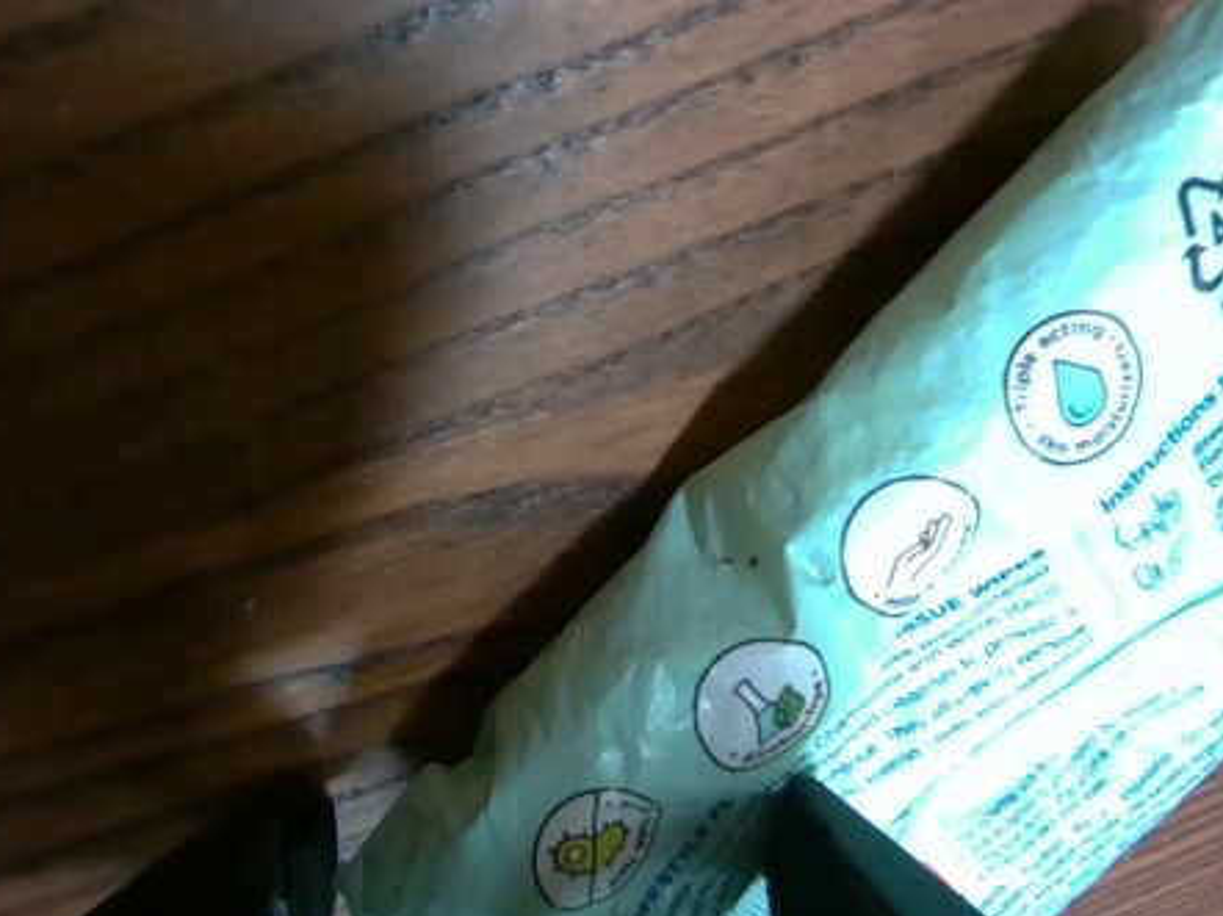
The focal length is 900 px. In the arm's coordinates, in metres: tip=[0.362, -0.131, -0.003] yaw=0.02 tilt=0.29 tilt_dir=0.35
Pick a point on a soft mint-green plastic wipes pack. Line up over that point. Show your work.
Soft mint-green plastic wipes pack: at (986, 596)
Spot straight below the gripper: (534, 818)
Error right in the image ≈ 0.043 m
Error up in the image ≈ 0.026 m
Image right, in the arm's axes = (cos(yaw), sin(yaw)) = (cos(0.02), sin(0.02)) = (1.000, 0.020)
Image up, in the arm's axes = (-sin(yaw), cos(yaw)) = (-0.020, 1.000)
Move = error right × image right + error up × image up = 0.043 × (1.000, 0.020) + 0.026 × (-0.020, 1.000) = (0.042, 0.027) m
Target = tip + move = (0.362, -0.131) + (0.042, 0.027) = (0.404, -0.104) m
Length of the move = √(0.042² + 0.027²) = 0.050 m
Lined up before moving (within 0.02 m)? 0.050 ≥ 0.02, so no
